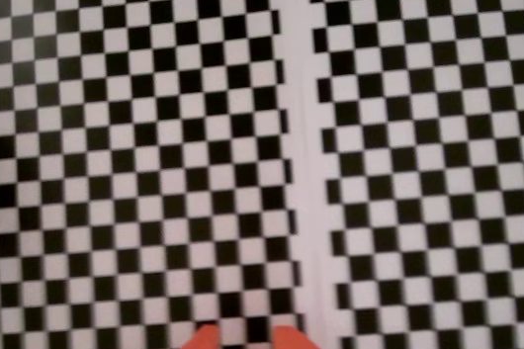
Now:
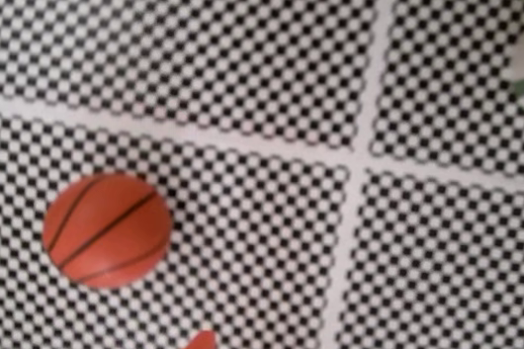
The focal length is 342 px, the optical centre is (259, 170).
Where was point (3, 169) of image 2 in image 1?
out of view
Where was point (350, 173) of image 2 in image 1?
out of view
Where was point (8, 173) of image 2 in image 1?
out of view
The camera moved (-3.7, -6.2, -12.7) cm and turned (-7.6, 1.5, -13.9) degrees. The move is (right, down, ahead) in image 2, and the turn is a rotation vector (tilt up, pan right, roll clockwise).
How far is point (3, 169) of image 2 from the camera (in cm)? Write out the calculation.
In image 1: out of view, so can't triangulate
Estimated depth ≈ 20.7 cm
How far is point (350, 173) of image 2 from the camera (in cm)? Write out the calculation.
In image 1: out of view, so can't triangulate
Estimated depth ≈ 20.6 cm
